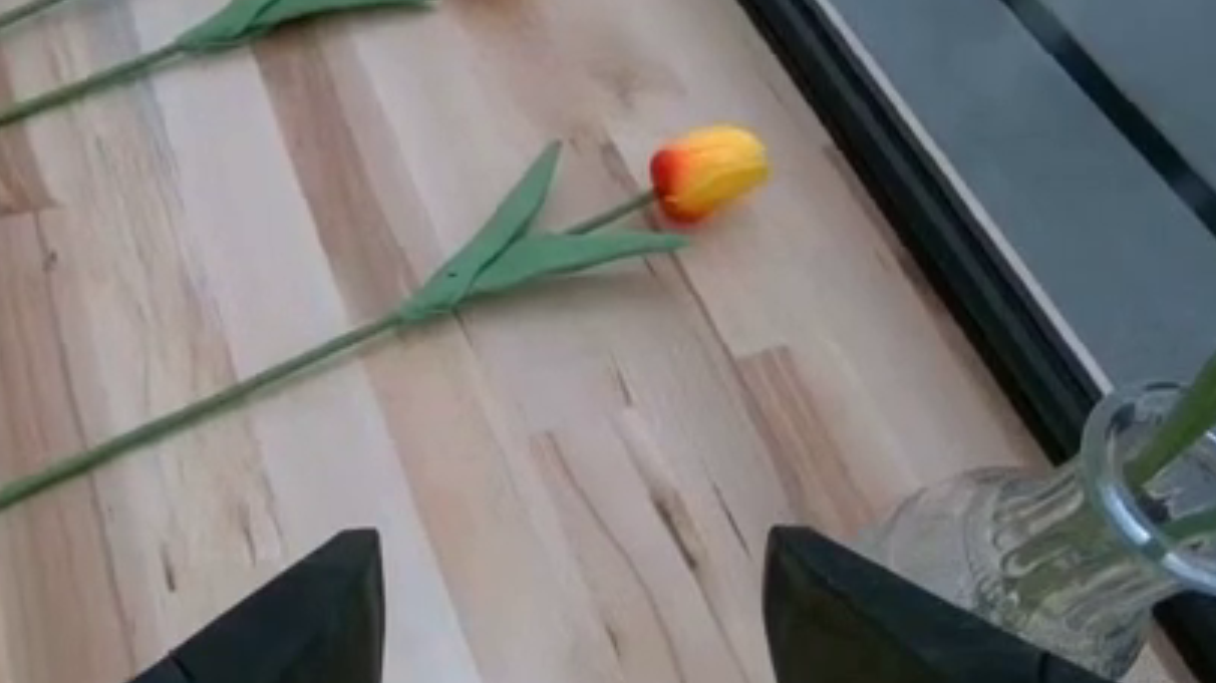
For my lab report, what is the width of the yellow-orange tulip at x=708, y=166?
Approximately 3.0 cm.

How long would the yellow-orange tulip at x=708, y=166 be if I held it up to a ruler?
Approximately 4.3 cm.

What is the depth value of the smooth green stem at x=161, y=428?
Approximately 32.9 cm.

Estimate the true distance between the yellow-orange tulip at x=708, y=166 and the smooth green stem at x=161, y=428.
Approximately 22.2 cm.

